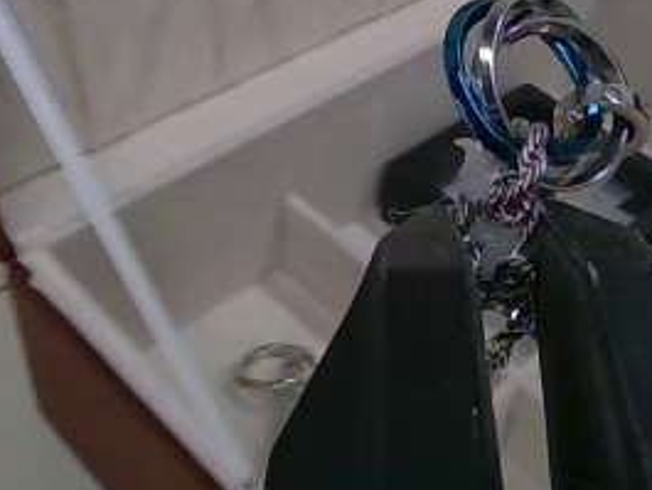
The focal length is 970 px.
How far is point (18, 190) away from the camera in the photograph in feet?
0.718

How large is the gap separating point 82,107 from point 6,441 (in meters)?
0.081

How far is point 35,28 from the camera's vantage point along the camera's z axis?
206 millimetres

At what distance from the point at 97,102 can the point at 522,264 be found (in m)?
0.153

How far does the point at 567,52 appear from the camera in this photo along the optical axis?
0.380ft

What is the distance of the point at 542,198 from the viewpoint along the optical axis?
100mm

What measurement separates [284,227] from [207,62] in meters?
0.050

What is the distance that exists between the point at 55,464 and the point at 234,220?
0.234ft

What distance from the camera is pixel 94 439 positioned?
21.7cm

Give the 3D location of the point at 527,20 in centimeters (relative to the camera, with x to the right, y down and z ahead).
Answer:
(2.4, -2.7, 11.3)

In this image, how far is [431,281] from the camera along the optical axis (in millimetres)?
80

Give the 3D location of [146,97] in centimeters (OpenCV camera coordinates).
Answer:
(-4.3, -3.6, 23.5)

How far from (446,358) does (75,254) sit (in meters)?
0.169

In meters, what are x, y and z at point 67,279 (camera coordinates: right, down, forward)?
(-0.054, 0.007, 0.211)

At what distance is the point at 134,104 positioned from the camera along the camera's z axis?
23.3cm

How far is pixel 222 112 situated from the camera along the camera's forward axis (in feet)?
0.830

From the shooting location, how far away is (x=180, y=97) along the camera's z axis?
0.243 metres
